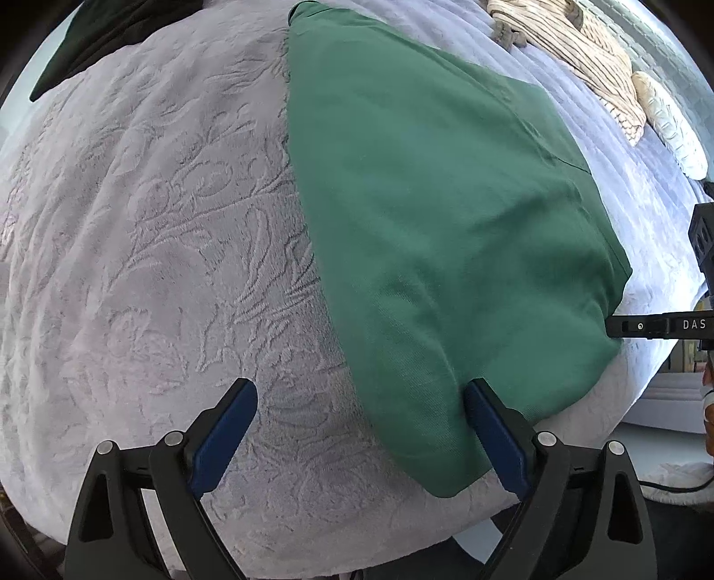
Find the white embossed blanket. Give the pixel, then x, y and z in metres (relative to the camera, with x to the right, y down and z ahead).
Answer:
(156,231), at (-0.124, -0.043, 0.137)

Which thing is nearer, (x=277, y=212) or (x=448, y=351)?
(x=448, y=351)

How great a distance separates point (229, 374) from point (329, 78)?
18.5cm

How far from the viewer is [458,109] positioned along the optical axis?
13.9 centimetres

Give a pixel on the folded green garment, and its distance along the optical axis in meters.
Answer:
(446, 214), 0.116 meters

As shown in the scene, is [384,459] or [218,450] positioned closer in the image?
[218,450]

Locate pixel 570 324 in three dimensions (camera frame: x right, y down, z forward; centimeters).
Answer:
(12.9, 1.5, 12.3)

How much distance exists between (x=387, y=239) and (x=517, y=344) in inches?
3.34

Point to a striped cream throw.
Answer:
(576, 57)

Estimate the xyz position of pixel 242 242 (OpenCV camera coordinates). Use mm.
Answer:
(-63, -33, 145)

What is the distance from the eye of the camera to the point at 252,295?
141 mm

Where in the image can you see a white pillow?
(673, 129)

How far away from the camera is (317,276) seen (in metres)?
0.15

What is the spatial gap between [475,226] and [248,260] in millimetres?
120

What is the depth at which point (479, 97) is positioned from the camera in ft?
0.48

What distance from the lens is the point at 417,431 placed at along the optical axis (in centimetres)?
9.6

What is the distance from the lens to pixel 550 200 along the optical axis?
13.8 cm

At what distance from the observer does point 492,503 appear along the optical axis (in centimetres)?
13.1

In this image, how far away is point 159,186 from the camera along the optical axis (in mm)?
142

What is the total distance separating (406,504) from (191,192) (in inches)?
9.27

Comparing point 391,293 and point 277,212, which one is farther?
point 277,212
